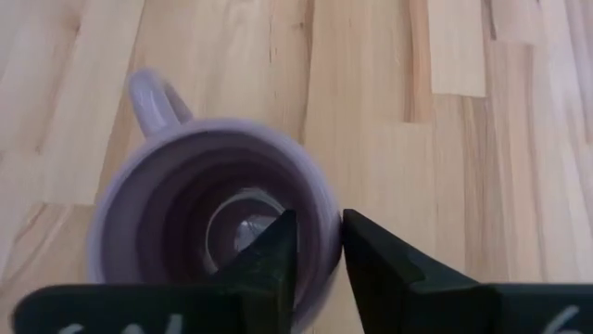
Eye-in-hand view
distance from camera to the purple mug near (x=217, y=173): 5.0 in
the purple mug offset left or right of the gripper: 1.7 in to the left
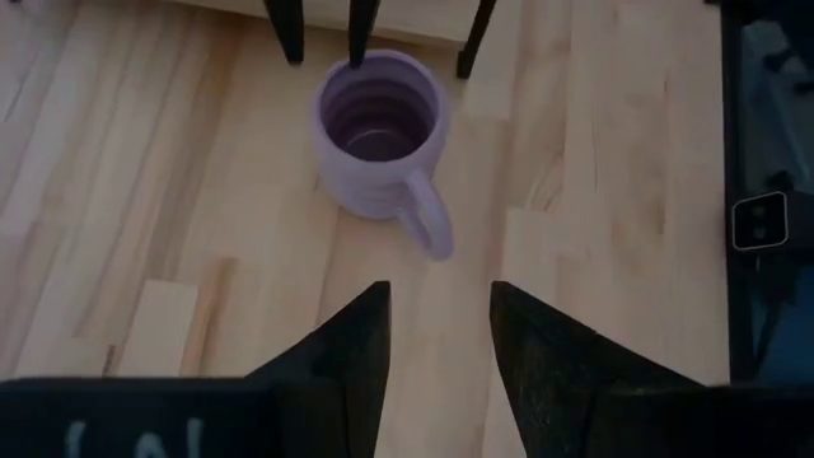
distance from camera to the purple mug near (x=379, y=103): 11.3 in
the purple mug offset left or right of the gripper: 1.3 in to the left
